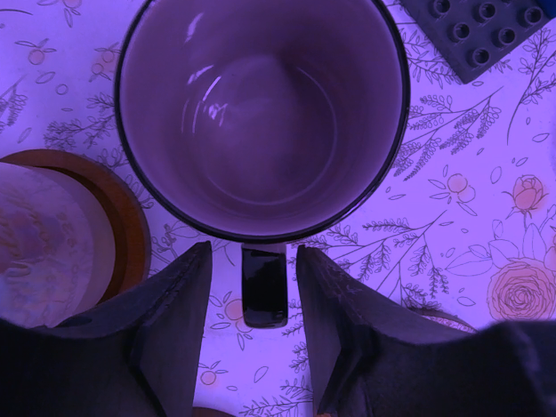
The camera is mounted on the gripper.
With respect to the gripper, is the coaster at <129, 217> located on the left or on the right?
Left
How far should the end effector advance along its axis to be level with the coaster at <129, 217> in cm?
4.4 centimeters
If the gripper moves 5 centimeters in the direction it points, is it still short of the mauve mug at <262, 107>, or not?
Yes
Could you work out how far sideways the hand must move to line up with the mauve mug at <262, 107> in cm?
Right: 0.4 centimeters
